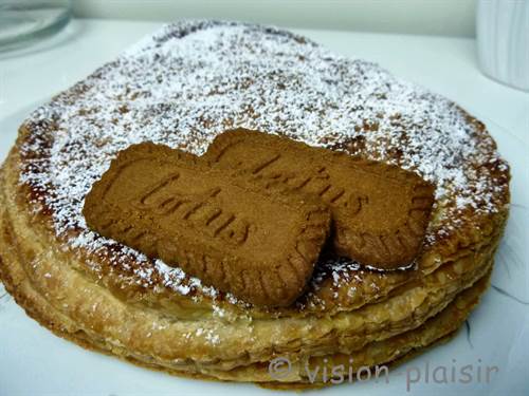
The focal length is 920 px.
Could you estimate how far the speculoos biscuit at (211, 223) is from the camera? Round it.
23 centimetres.
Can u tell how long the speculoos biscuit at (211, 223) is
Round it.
6 centimetres.
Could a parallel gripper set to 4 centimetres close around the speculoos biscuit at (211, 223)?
Yes.
